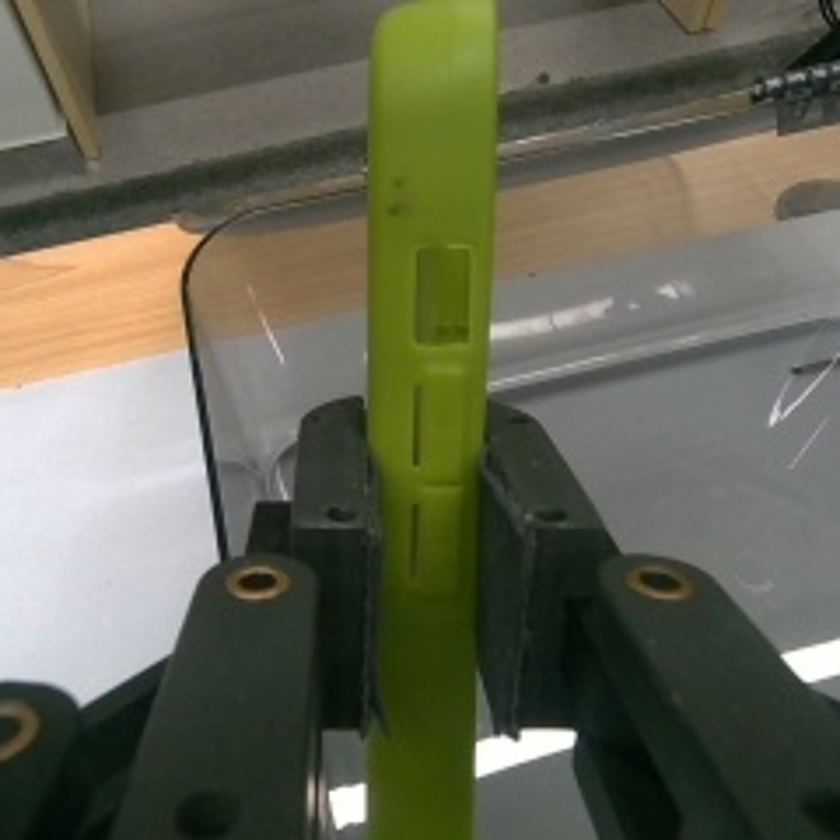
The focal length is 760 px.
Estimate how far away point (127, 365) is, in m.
0.286
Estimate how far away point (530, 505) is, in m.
0.081
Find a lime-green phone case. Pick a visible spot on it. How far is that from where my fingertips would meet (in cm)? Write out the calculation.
Where the fingertips would meet: at (407, 463), depth ≈ 11.2 cm
Lime-green phone case: at (432, 351), depth ≈ 9.1 cm
Forward = object depth - fingertip depth = 9.1 - 11.2 = -2.1 cm
Right of the fingertips ≈ 0.1 cm
Down from the fingertips ≈ -1.5 cm
Straight-line distance = sqrt(forward^2 + right^2 + down^2) = sqrt((-2.1)^2 + 0.1^2 + (-1.5)^2) = 2.6 cm
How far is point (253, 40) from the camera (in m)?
1.584
